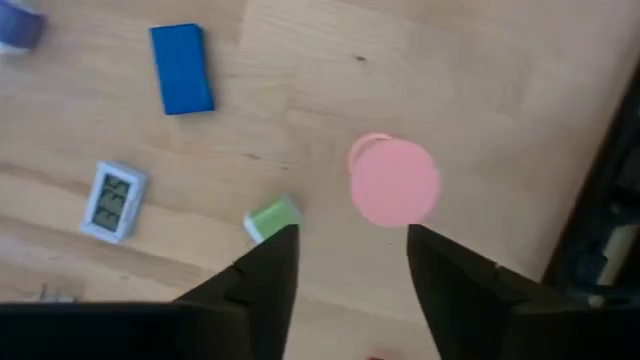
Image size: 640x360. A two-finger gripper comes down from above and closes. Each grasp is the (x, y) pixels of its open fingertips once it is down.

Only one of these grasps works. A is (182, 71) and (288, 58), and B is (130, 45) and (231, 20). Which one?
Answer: B

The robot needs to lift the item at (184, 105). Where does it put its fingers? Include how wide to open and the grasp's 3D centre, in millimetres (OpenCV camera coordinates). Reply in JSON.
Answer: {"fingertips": [[152, 76], [224, 67]], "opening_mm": 53, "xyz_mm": [-95, -79, 229]}

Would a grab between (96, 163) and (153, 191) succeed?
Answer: Yes

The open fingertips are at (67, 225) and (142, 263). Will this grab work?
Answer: No

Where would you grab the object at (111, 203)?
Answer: [[84, 188], [150, 216]]

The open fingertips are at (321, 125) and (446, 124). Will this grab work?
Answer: No

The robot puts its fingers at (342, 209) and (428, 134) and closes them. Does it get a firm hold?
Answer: Yes

